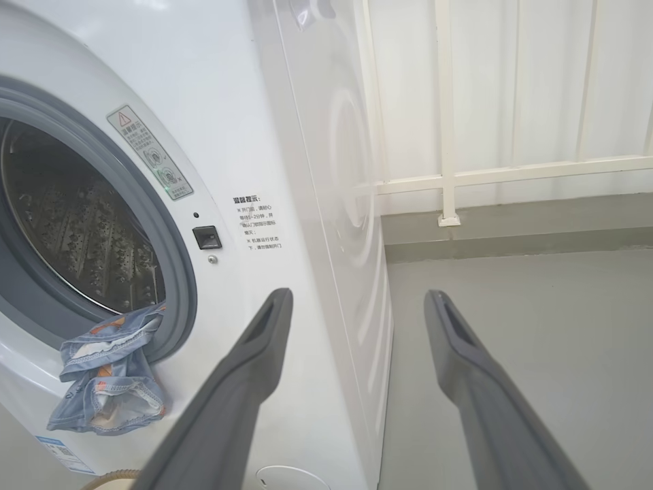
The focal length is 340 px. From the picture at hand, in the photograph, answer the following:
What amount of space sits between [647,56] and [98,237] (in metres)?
1.32

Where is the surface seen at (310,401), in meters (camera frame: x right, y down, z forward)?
(-0.017, 0.168, 0.357)

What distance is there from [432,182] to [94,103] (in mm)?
876

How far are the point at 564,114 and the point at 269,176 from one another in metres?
0.96

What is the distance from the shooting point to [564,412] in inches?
20.53

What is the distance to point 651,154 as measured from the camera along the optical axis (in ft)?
2.74

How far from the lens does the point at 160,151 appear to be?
27.9cm

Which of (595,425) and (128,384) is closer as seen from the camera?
(128,384)

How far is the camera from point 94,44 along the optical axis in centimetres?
23.1

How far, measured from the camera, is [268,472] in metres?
0.45

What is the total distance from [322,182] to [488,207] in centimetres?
95.7

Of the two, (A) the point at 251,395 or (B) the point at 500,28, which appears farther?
(B) the point at 500,28

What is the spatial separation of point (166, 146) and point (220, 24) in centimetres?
10.9

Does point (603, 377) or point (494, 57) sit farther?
point (494, 57)

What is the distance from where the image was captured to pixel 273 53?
228mm

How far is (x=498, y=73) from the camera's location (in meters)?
0.84

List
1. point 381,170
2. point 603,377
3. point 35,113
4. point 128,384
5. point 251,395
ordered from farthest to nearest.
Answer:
1. point 381,170
2. point 603,377
3. point 128,384
4. point 35,113
5. point 251,395

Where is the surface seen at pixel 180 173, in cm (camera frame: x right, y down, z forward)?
(-12.1, -6.0, 28.4)

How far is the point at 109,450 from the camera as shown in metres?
0.53

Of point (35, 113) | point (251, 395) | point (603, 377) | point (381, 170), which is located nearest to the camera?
point (251, 395)

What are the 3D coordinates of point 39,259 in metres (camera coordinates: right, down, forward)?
(-0.414, 0.021, 0.492)

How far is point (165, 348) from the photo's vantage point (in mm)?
398

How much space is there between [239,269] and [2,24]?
0.860 ft
